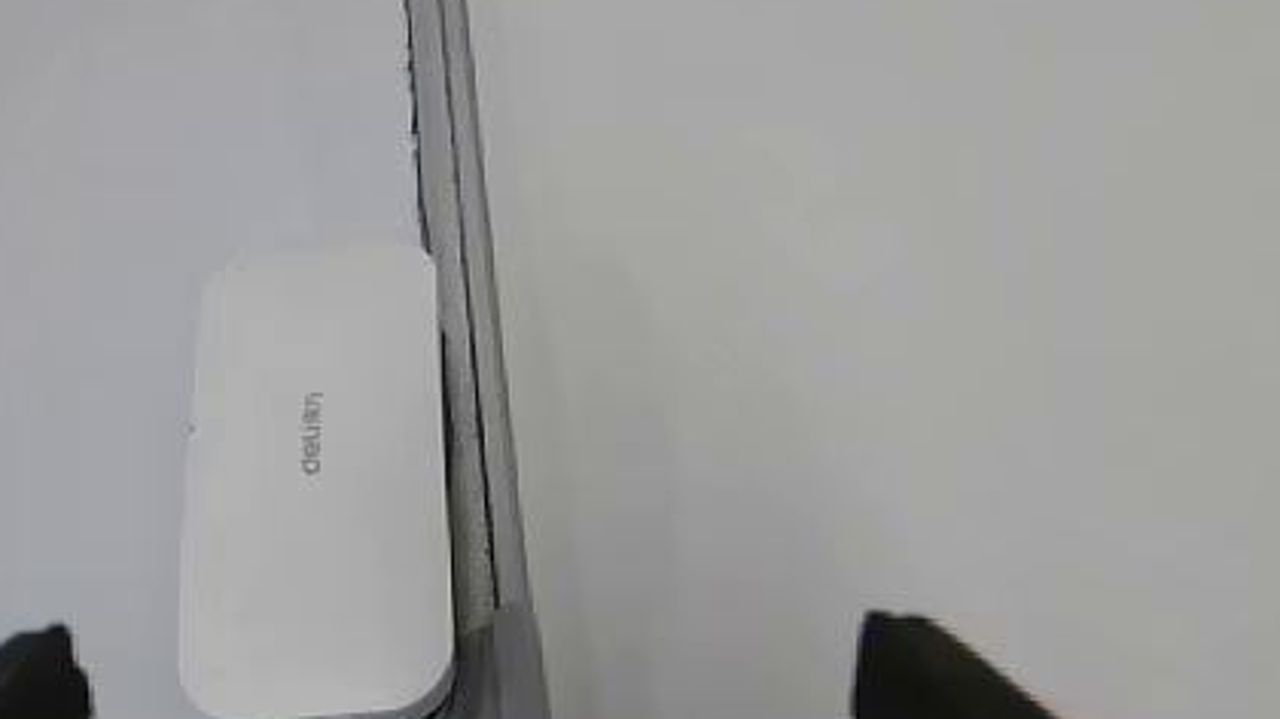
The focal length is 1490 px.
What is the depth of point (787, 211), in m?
0.418
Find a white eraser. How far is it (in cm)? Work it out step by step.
Pixel: (318, 610)
Edges: (188, 498), (446, 486)
Apparent size = √((446 - 188)² + (498 - 486)²) = 258 px
Physical size ≈ 6.0 cm
Depth = focal length × physical size / apparent size = 1490 × 6.0 / 258 = 34.7 cm
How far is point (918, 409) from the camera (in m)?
0.378
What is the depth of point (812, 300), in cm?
40.0
